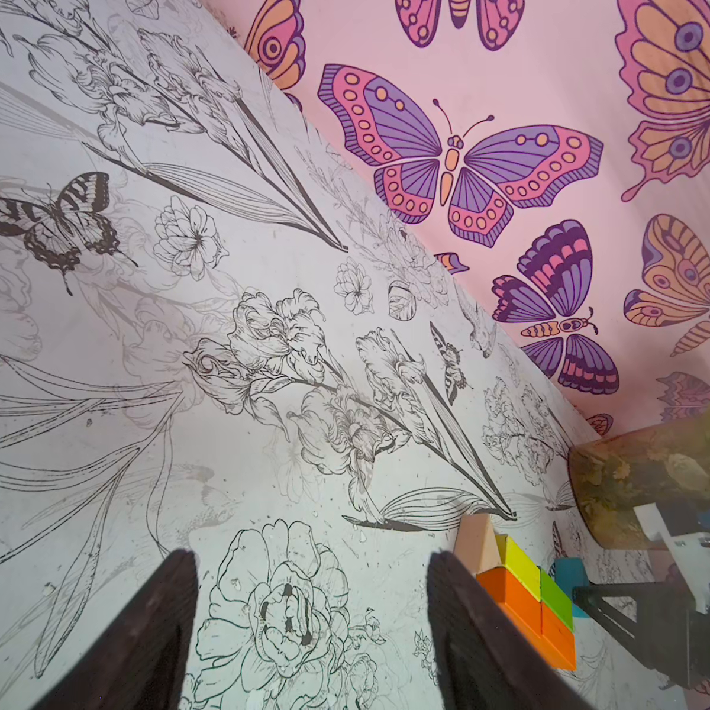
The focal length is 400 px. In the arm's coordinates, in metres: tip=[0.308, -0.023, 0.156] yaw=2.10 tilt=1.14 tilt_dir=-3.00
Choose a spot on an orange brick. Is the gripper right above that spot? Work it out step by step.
Orange brick: at (557, 634)
Going straight down, the gripper lands at: (121, 585)
Offset right in the image ≈ 0.384 m
Offset up in the image ≈ -0.032 m
Image right, in the arm's axes = (cos(yaw), sin(yaw)) = (cos(2.10), sin(2.10)) = (-0.505, 0.863)
Image up, in the arm's axes = (-sin(yaw), cos(yaw)) = (-0.863, -0.505)
Move = offset right · image right + offset up · image up = 0.384 · (-0.505, 0.863) + (-0.032) · (-0.863, -0.505) = (-0.166, 0.348) m
Goal = tip + move = (0.308, -0.023) + (-0.166, 0.348) = (0.142, 0.325) m
Distance to move = √((-0.166)² + 0.348²) = 0.386 m
Lined up (within 0.02 m)? 0.386 ≥ 0.02, so no
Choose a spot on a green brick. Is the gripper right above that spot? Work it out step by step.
Green brick: at (553, 595)
Going straight down, the gripper lands at: (121, 585)
Offset right in the image ≈ 0.396 m
Offset up in the image ≈ -0.003 m
Image right, in the arm's axes = (cos(yaw), sin(yaw)) = (cos(2.10), sin(2.10)) = (-0.505, 0.863)
Image up, in the arm's axes = (-sin(yaw), cos(yaw)) = (-0.863, -0.505)
Move = offset right · image right + offset up · image up = 0.396 · (-0.505, 0.863) + (-0.003) · (-0.863, -0.505) = (-0.197, 0.343) m
Goal = tip + move = (0.308, -0.023) + (-0.197, 0.343) = (0.111, 0.320) m
Distance to move = √((-0.197)² + 0.343²) = 0.396 m
Lined up (within 0.02 m)? 0.396 ≥ 0.02, so no
